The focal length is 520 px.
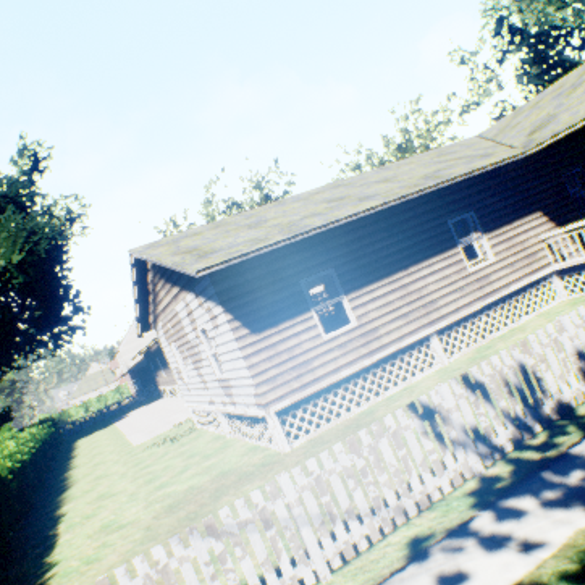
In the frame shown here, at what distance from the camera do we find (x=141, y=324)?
68.4 feet

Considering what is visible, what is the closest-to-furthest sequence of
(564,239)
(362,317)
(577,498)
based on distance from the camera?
(577,498) → (362,317) → (564,239)

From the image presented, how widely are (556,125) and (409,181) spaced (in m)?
4.14

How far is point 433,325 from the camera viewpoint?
14045 mm

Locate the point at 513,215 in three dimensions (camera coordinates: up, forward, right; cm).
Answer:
(228, 1584, 661)

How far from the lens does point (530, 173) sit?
16434 millimetres

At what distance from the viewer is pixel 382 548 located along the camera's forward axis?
239 inches

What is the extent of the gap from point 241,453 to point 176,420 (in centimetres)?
1354

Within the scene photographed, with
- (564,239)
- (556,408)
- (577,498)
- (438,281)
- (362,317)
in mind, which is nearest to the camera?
(577,498)

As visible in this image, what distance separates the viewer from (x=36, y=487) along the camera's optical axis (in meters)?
20.6

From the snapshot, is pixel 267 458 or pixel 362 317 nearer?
pixel 267 458

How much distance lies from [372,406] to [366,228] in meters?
4.62

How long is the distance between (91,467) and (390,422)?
19.8m

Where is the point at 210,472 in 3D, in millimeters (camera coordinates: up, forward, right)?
(-4563, 12905, -2075)

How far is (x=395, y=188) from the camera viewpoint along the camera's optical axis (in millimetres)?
14315

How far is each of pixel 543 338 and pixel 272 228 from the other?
725 cm

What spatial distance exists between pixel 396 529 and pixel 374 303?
7.62 meters

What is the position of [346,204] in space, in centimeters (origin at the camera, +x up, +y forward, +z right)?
(231, 1380, 141)

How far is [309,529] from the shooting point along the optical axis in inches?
232

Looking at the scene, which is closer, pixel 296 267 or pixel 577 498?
pixel 577 498

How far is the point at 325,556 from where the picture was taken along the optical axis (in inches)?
234

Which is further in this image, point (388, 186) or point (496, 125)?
point (496, 125)

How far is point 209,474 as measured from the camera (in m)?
12.8
